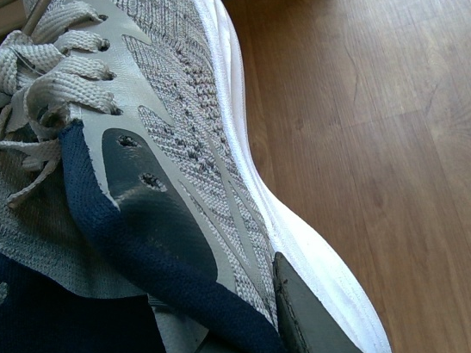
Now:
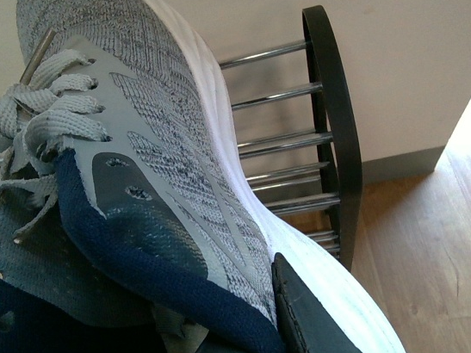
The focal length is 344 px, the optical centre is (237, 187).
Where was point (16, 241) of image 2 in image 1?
moved
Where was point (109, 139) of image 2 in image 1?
moved
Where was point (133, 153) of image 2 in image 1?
moved
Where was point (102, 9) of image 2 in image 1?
out of view
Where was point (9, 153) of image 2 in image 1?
moved
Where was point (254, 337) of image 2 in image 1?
on the gripper
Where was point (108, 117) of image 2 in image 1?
moved
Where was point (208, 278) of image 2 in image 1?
on the gripper
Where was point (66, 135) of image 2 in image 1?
moved
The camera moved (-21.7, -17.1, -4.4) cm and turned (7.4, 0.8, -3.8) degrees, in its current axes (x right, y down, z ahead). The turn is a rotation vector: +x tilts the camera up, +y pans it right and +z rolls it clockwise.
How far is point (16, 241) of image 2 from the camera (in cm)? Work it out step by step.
Match in image 1: it moved, so can't triangulate
Depth by eye: about 10.2 cm
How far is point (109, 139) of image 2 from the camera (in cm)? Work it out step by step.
Match in image 1: it moved, so can't triangulate
Depth by eye: about 8.4 cm
